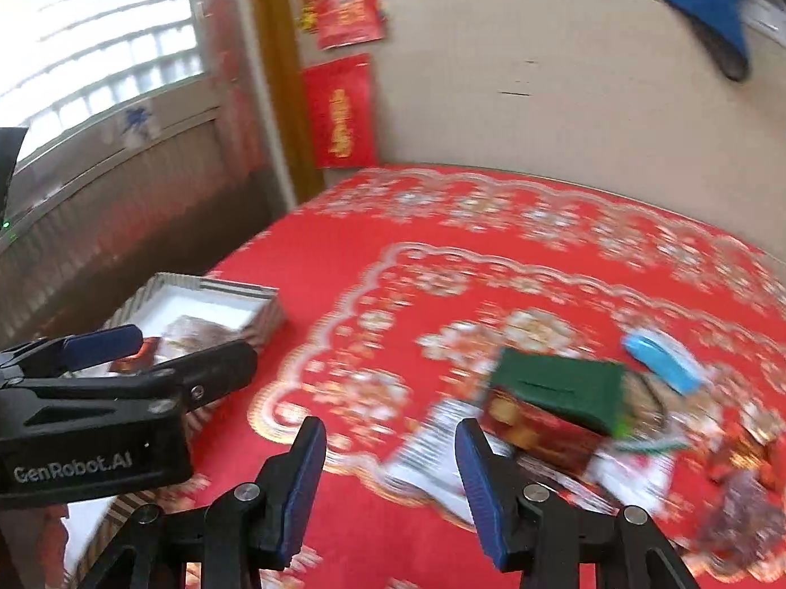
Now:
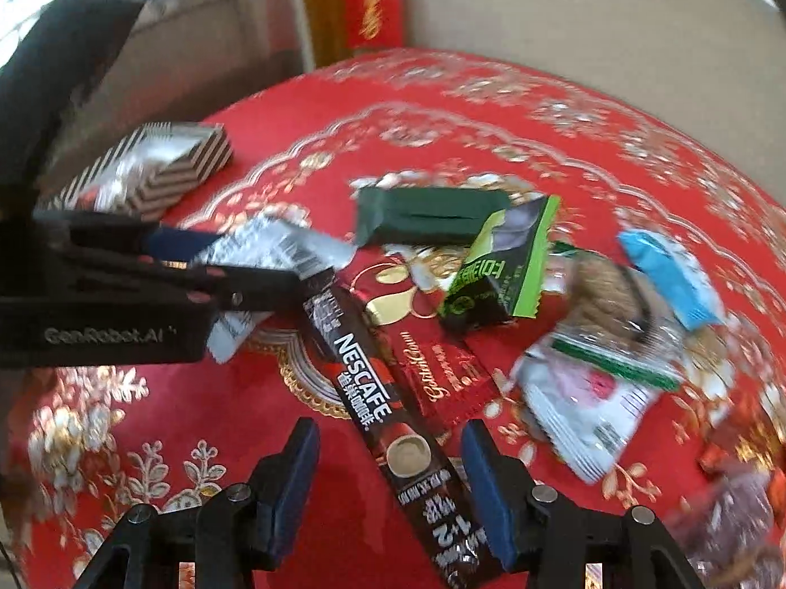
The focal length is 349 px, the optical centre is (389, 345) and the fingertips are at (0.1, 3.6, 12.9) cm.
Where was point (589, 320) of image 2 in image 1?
[630, 427]
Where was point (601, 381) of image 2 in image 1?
[641, 458]
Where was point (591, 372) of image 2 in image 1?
[634, 455]
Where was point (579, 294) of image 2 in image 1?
[614, 407]
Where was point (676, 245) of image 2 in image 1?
[663, 335]
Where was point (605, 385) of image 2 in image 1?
[644, 460]
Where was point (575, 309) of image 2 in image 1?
[615, 419]
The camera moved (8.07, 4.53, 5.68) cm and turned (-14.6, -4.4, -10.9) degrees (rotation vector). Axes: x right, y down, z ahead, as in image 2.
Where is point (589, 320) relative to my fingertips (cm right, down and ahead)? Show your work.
Match in image 1: (630, 427)
Lens distortion: too large to triangulate
Depth ≈ 11.5 cm
Right of the camera ≈ 7.5 cm
Down from the camera ≈ -0.9 cm
Offset = (right, down, depth) - fingertips = (7.5, -0.9, 11.5) - (0.1, 3.6, 12.9) = (7.4, -4.5, -1.4) cm
If I closed now, would that point be between the fingertips? no
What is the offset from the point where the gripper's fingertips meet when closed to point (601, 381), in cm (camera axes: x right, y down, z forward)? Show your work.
Match in image 1: (641, 458)
Lens distortion: too large to triangulate
Depth ≈ 11.8 cm
Right of the camera ≈ 8.3 cm
Down from the camera ≈ 1.4 cm
Offset = (right, down, depth) - fingertips = (8.3, 1.4, 11.8) - (0.1, 3.6, 12.9) = (8.2, -2.2, -1.1) cm
If I closed now, would that point be between the fingertips? no
